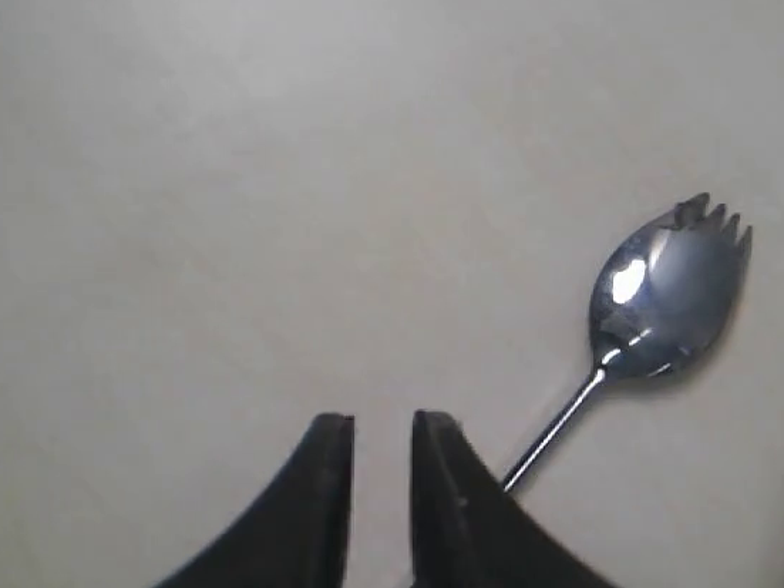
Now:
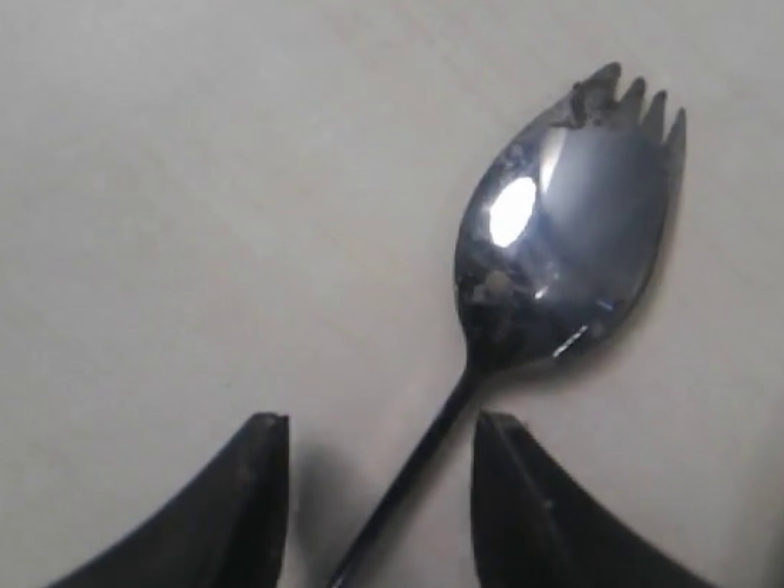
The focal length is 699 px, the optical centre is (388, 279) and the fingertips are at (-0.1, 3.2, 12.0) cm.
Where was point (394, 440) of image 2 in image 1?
[530, 423]
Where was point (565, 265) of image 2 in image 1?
[661, 318]
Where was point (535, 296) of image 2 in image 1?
[642, 333]
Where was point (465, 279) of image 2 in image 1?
[595, 315]
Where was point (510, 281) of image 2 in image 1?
[626, 320]
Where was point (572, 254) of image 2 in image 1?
[667, 311]
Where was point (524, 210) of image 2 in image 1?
[637, 278]
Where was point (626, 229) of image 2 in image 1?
[704, 300]
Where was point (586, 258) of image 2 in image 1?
[676, 316]
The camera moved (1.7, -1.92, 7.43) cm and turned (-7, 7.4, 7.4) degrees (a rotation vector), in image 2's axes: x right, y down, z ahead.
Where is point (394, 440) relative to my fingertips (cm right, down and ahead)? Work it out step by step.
In image 1: (530, 423)
Lens distortion: small
Corrected for the turn = (530, 423) rotated by (7, -7.4, -7.4) degrees = (448, 321)
Parallax in y = 321 - 440 = -119 px
Pixels from centre = 321 - 279 = 42 px
Depth = (focal length * move down - pixels from centre * move ahead) / parallax = (699 * (-1.92) - 42 * 7.43) / (-119) = (-1342.08 - 312.06) / (-119) = -1654.14 / (-119) = 13.9 cm
Right of the camera = (x - centre x) * depth / focal length = (394 - 388) * 13.9 / 699 = 0.1 cm
Down from the camera = (y - centre y) * depth / focal length = (440 - 279) * 13.9 / 699 = 3.2 cm
From the fingertips = (right, down, depth) - fingertips = (0.1, 3.2, 13.9) - (-0.1, 3.2, 12.0) = (0.2, 0.0, 1.9) cm
Between the fingers? no
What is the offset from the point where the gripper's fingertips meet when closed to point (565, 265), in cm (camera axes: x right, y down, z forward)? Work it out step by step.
In image 1: (661, 318)
Lens distortion: small
Corrected for the turn = (661, 318) rotated by (7, -7.4, -7.4) degrees = (560, 204)
Parallax in y = 204 - 265 = -61 px
Pixels from centre = 204 - 279 = -75 px
Depth = (focal length * move down - pixels from centre * move ahead) / parallax = (699 * (-1.92) - (-75) * 7.43) / (-61) = (-1342.08 - (-557.25)) / (-61) = -784.83 / (-61) = 12.9 cm
Right of the camera = (x - centre x) * depth / focal length = (565 - 388) * 12.9 / 699 = 3.3 cm
Down from the camera = (y - centre y) * depth / focal length = (265 - 279) * 12.9 / 699 = -0.3 cm
From the fingertips = (right, down, depth) - fingertips = (3.3, -0.3, 12.9) - (-0.1, 3.2, 12.0) = (3.4, -3.5, 0.9) cm
Between the fingers? no
